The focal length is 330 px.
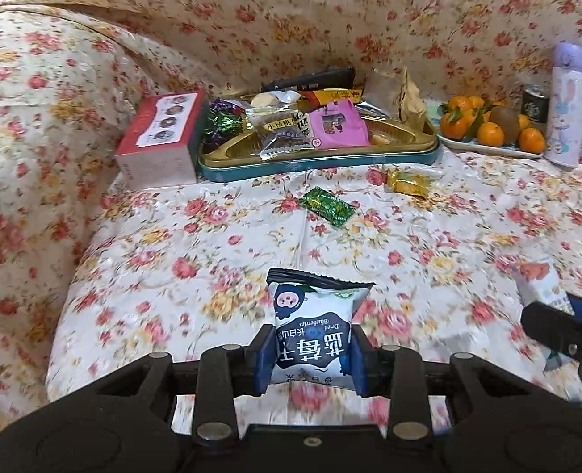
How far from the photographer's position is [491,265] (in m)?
0.277

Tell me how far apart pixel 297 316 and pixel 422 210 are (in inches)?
9.51

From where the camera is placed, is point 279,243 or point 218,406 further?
point 279,243

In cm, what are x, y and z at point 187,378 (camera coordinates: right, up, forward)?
(-3.2, -4.2, 9.0)

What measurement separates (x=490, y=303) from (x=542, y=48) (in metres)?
0.417

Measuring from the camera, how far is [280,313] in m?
0.143

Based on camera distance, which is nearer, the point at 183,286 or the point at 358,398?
the point at 358,398

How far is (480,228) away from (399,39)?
0.977 feet

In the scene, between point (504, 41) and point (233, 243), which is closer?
point (233, 243)

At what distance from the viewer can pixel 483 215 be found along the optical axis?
12.63 inches

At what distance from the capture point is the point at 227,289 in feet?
0.947

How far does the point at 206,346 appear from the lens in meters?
0.252

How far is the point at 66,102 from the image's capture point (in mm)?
303

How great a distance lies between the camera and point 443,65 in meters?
0.429

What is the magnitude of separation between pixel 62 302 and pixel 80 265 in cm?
5.6

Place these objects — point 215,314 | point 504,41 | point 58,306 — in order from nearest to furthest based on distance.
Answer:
point 215,314
point 58,306
point 504,41

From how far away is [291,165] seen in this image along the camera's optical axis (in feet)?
1.210

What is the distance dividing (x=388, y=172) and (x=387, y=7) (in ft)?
0.787

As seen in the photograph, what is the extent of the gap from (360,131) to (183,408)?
344 millimetres

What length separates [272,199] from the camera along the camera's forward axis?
36.4cm

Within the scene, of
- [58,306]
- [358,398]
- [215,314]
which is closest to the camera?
[358,398]

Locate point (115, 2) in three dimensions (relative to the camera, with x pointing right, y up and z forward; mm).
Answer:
(-245, 322, 326)

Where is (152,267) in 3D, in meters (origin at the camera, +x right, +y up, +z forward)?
(-0.137, -0.029, 0.309)
